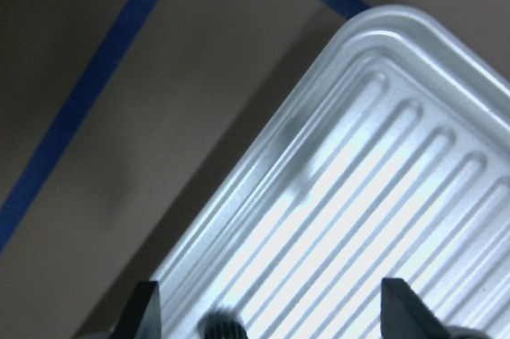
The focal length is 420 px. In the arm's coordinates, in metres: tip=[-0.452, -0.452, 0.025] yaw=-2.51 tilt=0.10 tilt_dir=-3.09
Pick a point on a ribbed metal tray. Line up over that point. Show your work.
Ribbed metal tray: at (308, 106)
Spot straight below the gripper: (257, 257)
Error right in the image ≈ 0.022 m
Error up in the image ≈ 0.069 m
Image right, in the arm's axes = (cos(yaw), sin(yaw)) = (cos(-2.51), sin(-2.51)) = (-0.807, -0.590)
Image up, in the arm's axes = (-sin(yaw), cos(yaw)) = (0.590, -0.807)
Move = error right * image right + error up * image up = 0.022 * (-0.807, -0.590) + 0.069 * (0.590, -0.807) = (0.023, -0.069) m
New position = tip + move = (-0.452, -0.452) + (0.023, -0.069) = (-0.429, -0.521) m
Length of the move = sqrt(0.023^2 + (-0.069)^2) = 0.073 m
Lined up before moving (within 0.02 m)? 0.073 >= 0.02, so no
